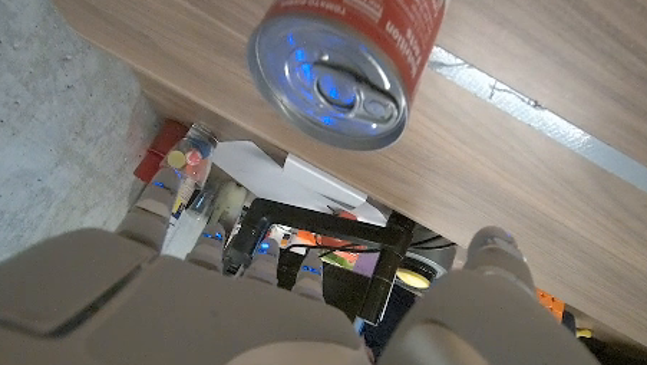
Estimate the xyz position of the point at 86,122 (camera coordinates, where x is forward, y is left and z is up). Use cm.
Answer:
(50.4, 37.6, 8.6)

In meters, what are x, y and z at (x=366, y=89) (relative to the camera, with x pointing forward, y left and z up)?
(0.120, -0.016, 0.031)

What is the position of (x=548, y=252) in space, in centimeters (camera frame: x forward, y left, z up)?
(37.7, -26.6, -7.7)

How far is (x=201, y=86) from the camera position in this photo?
393mm

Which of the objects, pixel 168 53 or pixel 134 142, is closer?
pixel 168 53

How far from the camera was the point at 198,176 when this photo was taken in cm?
63.3

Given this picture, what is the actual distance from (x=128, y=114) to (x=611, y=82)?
673 mm

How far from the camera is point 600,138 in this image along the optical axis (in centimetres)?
22.1

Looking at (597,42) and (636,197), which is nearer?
(597,42)

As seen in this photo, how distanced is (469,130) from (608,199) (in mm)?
125

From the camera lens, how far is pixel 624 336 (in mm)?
625

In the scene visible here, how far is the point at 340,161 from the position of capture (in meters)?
0.400

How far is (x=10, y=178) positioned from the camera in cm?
40.7

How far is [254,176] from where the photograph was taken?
0.749 meters

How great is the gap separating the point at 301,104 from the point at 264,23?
0.123 feet

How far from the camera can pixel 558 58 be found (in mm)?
188

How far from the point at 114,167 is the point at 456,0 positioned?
651 millimetres

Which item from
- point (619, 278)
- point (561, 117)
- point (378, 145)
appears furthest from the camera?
point (619, 278)

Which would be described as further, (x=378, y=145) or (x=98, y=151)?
(x=98, y=151)

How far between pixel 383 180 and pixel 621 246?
23.8 centimetres

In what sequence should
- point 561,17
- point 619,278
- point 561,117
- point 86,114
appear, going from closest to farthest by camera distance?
point 561,17, point 561,117, point 619,278, point 86,114

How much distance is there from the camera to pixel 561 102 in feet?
0.688

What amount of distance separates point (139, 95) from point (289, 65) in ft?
1.980
